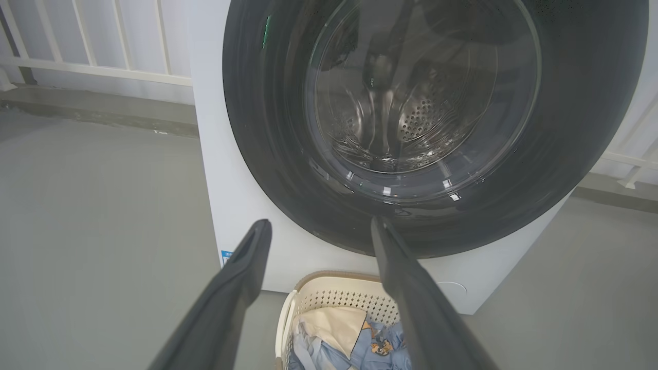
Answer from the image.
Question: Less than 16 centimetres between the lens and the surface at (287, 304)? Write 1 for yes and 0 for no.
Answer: 0

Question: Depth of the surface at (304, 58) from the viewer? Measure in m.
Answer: It's roughly 0.30 metres from the lens.

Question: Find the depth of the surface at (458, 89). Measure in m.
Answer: 0.34 metres.

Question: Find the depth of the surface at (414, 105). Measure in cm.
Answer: About 36 centimetres from the camera.

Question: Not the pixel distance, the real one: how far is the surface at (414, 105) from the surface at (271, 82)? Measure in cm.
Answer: The distance is about 20 centimetres.

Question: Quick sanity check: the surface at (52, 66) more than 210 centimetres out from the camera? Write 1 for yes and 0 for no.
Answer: 0

